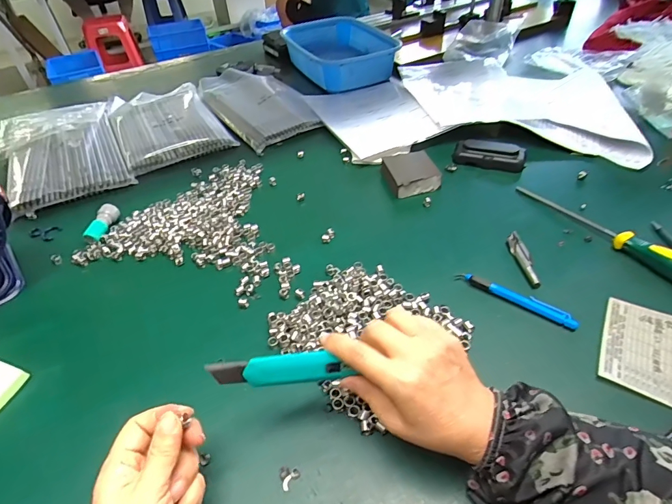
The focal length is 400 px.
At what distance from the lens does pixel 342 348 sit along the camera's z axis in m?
0.292

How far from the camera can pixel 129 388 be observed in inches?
15.39

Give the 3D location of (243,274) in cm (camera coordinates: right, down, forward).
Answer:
(-11.2, 2.7, 48.2)

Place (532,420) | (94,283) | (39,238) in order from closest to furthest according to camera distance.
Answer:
(532,420) → (94,283) → (39,238)

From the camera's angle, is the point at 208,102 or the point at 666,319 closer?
the point at 666,319

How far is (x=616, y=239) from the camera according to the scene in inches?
19.16

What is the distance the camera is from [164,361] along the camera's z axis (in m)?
0.410

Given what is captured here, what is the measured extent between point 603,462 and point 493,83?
87.4 centimetres

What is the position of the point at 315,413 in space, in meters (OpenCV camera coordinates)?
(-0.018, 0.142, 0.352)

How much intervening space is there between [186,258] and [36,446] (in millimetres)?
237

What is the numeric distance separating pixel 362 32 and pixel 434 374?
0.975 m

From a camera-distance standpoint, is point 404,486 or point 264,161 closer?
point 404,486

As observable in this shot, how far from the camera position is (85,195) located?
622 millimetres

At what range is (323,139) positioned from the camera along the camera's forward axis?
735 millimetres

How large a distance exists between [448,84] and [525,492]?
120.9 cm

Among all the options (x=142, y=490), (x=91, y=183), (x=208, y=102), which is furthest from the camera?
(x=208, y=102)

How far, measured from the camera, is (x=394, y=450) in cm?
32.9

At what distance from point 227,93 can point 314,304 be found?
0.629 metres

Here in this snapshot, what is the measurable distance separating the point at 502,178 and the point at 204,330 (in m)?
0.491

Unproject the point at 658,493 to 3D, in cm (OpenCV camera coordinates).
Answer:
(20.1, 15.1, 24.9)

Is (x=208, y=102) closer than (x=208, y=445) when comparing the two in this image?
No

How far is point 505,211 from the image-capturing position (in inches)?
21.17

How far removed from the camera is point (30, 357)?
1.353 feet
